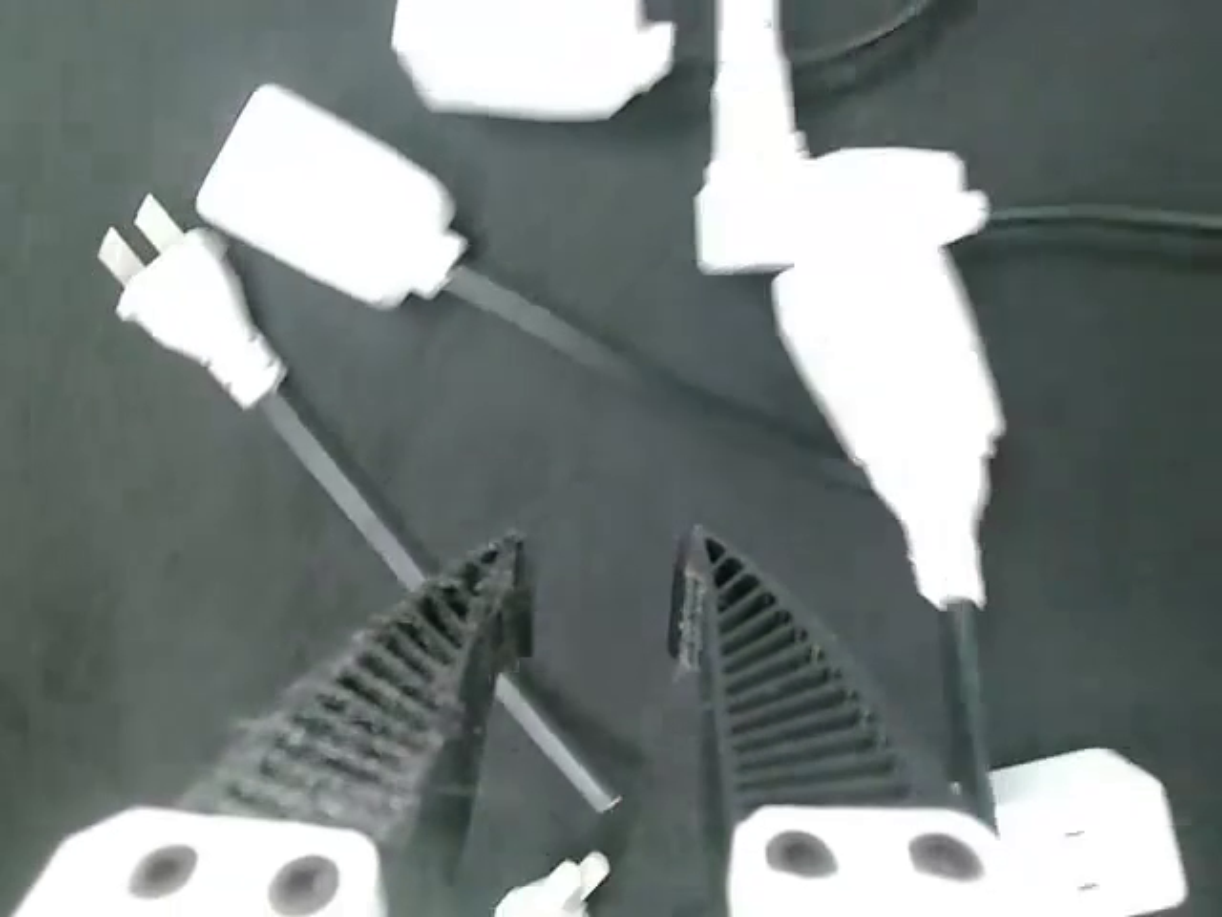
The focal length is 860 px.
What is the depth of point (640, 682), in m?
0.207
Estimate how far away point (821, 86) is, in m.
0.207
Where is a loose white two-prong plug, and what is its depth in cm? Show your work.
Position in the image: (193, 308)
Edges: (109, 233), (275, 355)
Size in the image = √((275 - 109)² + (355 - 233)²) = 206 px
Real size ≈ 5.3 cm
Distance from the camera = focal length × real size / size in the image = 860 × 5.3 / 206 = 22.1 cm
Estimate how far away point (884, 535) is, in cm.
20.4
